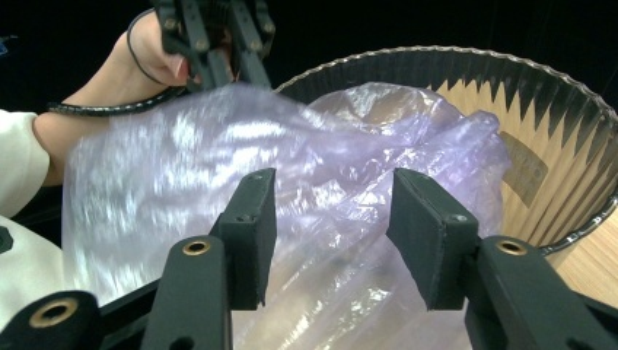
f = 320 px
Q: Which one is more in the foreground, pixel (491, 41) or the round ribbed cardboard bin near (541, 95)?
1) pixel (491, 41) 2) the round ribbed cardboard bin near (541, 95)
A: 2
